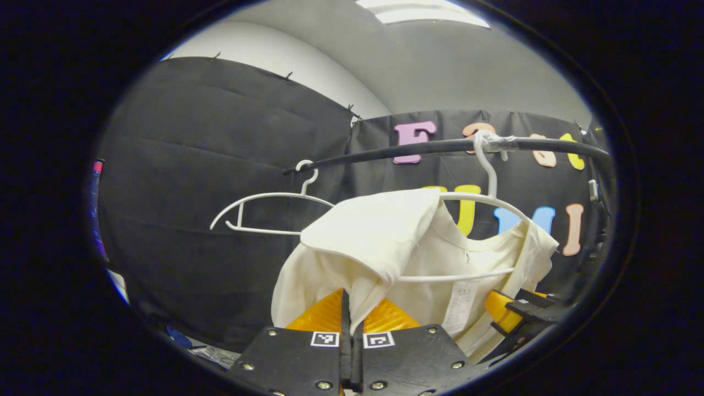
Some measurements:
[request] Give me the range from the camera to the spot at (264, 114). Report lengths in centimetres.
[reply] 80.7
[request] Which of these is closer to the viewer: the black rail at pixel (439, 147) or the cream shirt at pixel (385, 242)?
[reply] cream shirt
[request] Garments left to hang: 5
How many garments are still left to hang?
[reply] There are 5 garments left to hang.
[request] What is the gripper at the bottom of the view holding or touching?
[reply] The cream garment
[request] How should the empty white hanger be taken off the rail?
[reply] Lift its hook up and off
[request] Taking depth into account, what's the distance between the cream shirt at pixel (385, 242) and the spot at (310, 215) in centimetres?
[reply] 94.2
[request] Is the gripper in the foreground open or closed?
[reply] The gripper looks closed, with its jaws together on the fabric.
